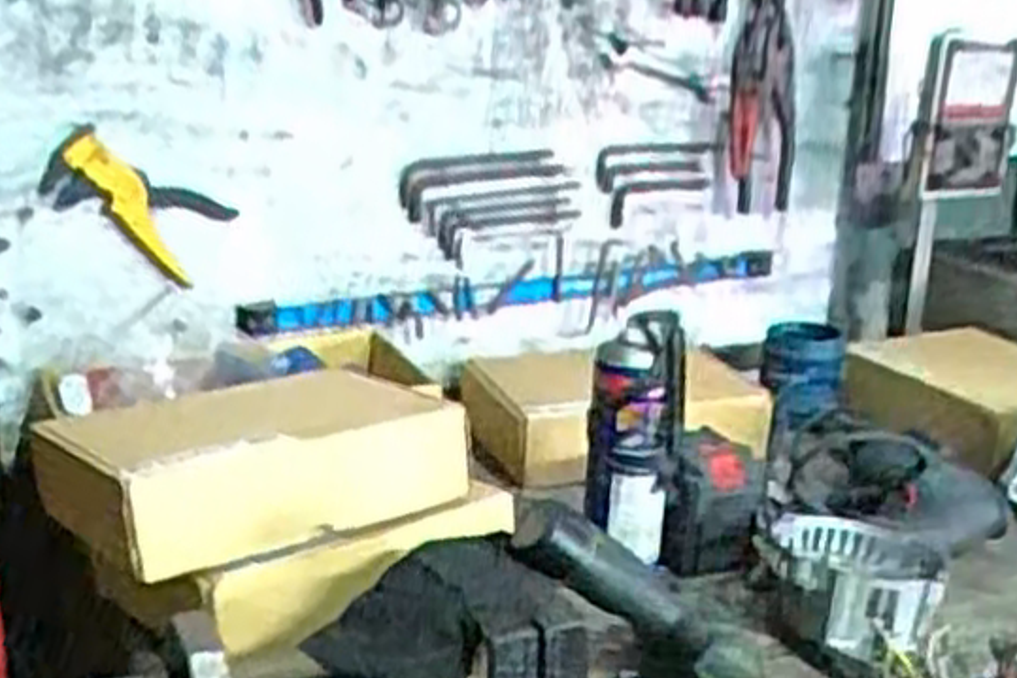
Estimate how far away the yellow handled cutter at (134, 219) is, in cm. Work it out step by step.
Edges: (38, 184), (194, 283)
Real size across the view: about 17.2 cm
Size in pixels = sqrt((194 - 38)^2 + (283 - 184)^2) = 185 px
Focal length: about 1340 px
Depth = focal length * real size / size in pixels = 1340 * 17.2 / 185 = 124.6 cm
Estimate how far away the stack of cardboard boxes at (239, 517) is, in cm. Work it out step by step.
Edges: (59, 526), (463, 407)
Real size across the view: about 32.4 cm
Size in pixels = sqrt((463 - 59)^2 + (526 - 407)^2) = 421 px
Depth = focal length * real size / size in pixels = 1340 * 32.4 / 421 = 103.1 cm
